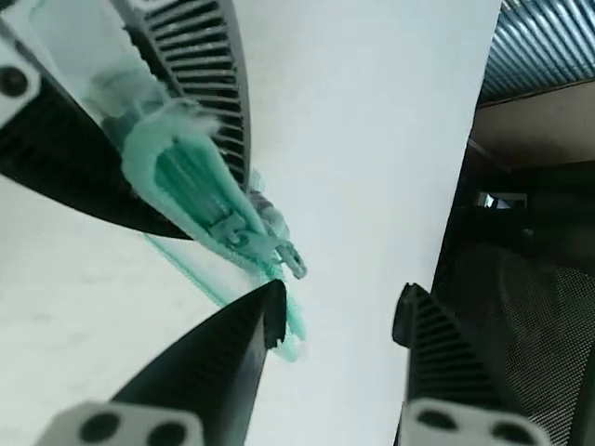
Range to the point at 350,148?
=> Estimated at 40.8 centimetres.
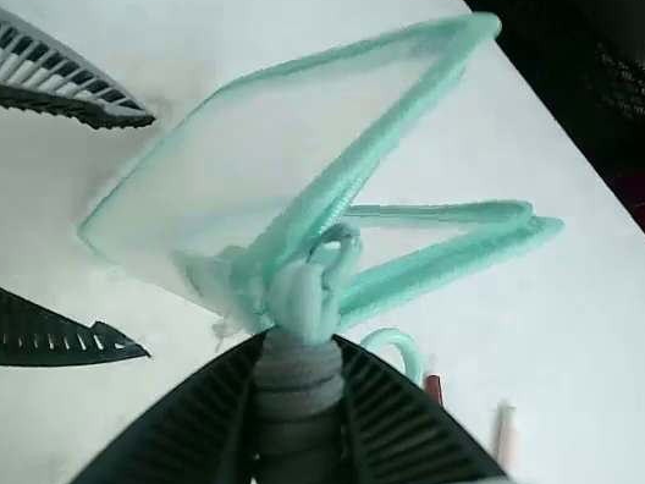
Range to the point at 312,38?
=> Estimated at 39.5 centimetres.
